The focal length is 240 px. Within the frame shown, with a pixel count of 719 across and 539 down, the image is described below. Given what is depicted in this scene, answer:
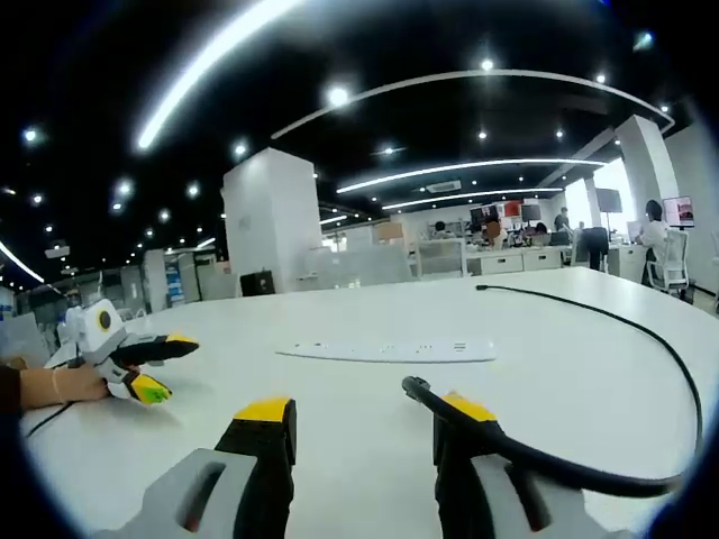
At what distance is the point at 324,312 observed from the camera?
56.6 centimetres

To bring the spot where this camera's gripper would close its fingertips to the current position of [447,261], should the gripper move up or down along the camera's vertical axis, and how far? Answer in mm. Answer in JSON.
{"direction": "up", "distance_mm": 268}

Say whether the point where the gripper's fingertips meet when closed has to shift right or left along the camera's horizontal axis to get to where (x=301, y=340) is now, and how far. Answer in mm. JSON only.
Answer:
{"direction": "left", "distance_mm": 111}

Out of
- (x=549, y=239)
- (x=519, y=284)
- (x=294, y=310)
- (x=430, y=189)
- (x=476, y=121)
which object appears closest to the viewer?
(x=519, y=284)

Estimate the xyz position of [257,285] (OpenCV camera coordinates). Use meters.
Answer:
(-1.171, 0.005, 2.490)

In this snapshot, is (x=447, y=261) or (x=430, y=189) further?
(x=430, y=189)

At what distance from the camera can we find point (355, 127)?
3.12 meters

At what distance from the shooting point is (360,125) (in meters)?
3.06

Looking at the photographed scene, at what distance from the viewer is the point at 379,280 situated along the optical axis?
3.736 feet

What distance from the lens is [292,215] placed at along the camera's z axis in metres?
3.00

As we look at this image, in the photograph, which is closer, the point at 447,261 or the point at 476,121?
the point at 447,261

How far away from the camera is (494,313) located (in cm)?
35.5

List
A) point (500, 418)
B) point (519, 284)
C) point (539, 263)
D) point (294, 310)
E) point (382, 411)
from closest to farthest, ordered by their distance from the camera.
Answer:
point (500, 418) < point (382, 411) < point (519, 284) < point (294, 310) < point (539, 263)

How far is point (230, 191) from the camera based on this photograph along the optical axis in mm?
2910

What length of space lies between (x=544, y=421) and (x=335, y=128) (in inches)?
154.66

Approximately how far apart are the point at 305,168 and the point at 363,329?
3.54 meters

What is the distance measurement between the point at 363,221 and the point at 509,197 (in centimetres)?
410.2

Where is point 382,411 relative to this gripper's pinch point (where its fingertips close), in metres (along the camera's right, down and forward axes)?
(0.005, 0.049, 0.049)

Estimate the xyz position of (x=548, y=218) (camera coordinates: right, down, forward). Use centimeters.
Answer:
(511.5, -184.2, 486.0)

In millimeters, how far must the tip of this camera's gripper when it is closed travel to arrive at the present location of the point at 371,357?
158

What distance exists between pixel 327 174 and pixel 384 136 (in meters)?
1.69

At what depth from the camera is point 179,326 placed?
0.64m

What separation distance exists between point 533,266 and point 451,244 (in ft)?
2.62

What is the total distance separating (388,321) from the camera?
41.9cm

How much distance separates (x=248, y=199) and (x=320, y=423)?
10.757 feet

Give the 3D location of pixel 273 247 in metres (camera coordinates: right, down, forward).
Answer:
(-1.082, -0.461, 2.737)

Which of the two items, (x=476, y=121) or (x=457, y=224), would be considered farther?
(x=457, y=224)
